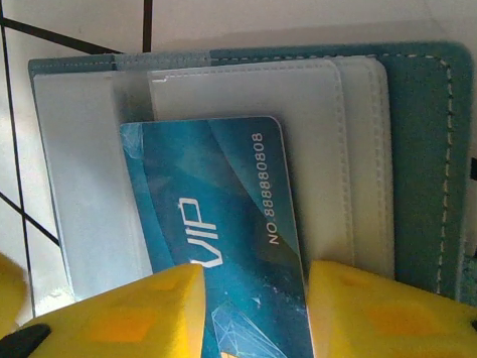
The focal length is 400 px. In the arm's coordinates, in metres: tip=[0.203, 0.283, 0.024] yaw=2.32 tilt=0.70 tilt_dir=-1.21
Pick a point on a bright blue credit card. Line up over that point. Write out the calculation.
Bright blue credit card: pixel (208, 203)
Spot straight below the gripper: (268, 274)
Gap right in the picture ≈ -0.017 m
Gap up in the picture ≈ 0.016 m
Picture right, in the arm's axes = (cos(yaw), sin(yaw)) = (cos(2.32), sin(2.32)) = (-0.681, 0.732)
Picture up, in the arm's axes = (-sin(yaw), cos(yaw)) = (-0.732, -0.681)
Move = gap right * picture right + gap up * picture up = -0.017 * (-0.681, 0.732) + 0.016 * (-0.732, -0.681) = (0.000, -0.023) m
Goal = tip + move = (0.203, 0.283) + (0.000, -0.023) = (0.203, 0.260) m
Distance to move = sqrt(0.000^2 + (-0.023)^2) = 0.023 m
Lined up before the move (within 0.02 m)? 0.023 >= 0.02, so no
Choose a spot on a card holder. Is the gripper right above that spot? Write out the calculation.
Card holder: pixel (421, 152)
Spot straight below the gripper: (268, 274)
Gap right in the picture ≈ 0.032 m
Gap up in the picture ≈ 0.034 m
Picture right, in the arm's axes = (cos(yaw), sin(yaw)) = (cos(2.32), sin(2.32)) = (-0.681, 0.732)
Picture up, in the arm's axes = (-sin(yaw), cos(yaw)) = (-0.732, -0.681)
Move = gap right * picture right + gap up * picture up = 0.032 * (-0.681, 0.732) + 0.034 * (-0.732, -0.681) = (-0.047, 0.000) m
Goal = tip + move = (0.203, 0.283) + (-0.047, 0.000) = (0.156, 0.283) m
Distance to move = sqrt((-0.047)^2 + 0.000^2) = 0.047 m
Lined up (within 0.02 m)? 0.047 >= 0.02, so no
